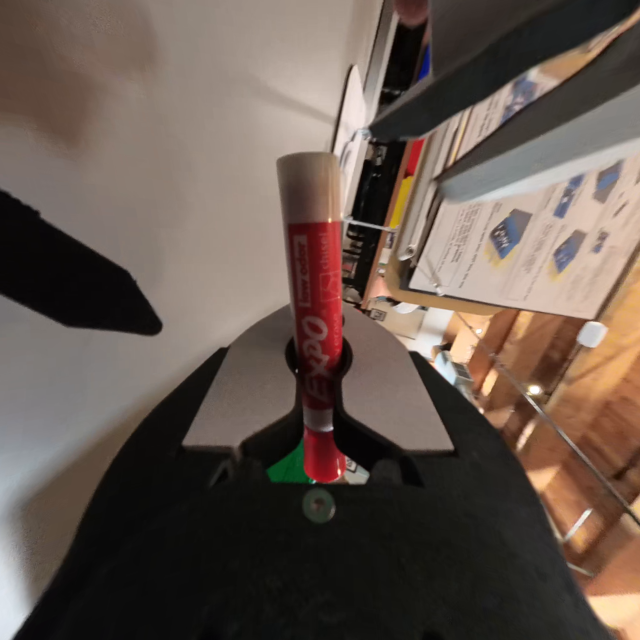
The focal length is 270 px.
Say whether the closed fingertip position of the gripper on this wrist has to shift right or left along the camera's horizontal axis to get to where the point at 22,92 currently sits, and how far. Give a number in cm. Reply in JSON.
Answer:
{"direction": "left", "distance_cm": 8.5}

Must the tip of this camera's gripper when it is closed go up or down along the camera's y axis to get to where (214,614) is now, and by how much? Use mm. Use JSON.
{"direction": "down", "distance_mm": 49}

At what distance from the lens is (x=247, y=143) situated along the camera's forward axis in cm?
18.5

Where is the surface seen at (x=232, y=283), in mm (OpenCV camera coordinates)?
(-71, -30, 219)

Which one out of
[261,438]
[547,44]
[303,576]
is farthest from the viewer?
[547,44]

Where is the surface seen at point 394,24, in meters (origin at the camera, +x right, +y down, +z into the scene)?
(0.145, -0.574, 0.522)

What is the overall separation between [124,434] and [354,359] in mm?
146

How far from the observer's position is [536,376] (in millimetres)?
4119

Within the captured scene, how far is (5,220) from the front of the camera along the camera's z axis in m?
0.064

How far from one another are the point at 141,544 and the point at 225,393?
0.037m

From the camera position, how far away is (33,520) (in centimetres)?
11.5

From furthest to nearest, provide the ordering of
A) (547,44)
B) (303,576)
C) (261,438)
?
(547,44) > (261,438) > (303,576)

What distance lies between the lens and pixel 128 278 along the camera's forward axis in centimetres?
7.5

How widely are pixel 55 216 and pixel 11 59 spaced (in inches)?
1.61

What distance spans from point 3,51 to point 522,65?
0.524 feet

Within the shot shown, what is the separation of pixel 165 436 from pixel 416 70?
1.936m

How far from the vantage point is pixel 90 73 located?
0.091 m

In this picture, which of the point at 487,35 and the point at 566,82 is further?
the point at 487,35

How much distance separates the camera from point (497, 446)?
0.065 m

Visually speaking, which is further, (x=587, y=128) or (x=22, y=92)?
(x=22, y=92)

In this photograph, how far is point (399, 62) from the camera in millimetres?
1492

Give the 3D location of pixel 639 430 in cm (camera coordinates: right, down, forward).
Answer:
(291.7, 101.0, 245.4)

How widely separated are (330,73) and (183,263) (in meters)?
0.283

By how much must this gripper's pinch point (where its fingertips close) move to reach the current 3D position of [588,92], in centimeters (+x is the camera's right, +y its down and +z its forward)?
(4.7, -3.2, -9.9)

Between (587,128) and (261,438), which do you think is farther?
(261,438)

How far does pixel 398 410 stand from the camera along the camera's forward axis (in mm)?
74

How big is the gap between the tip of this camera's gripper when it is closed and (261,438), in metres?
0.088
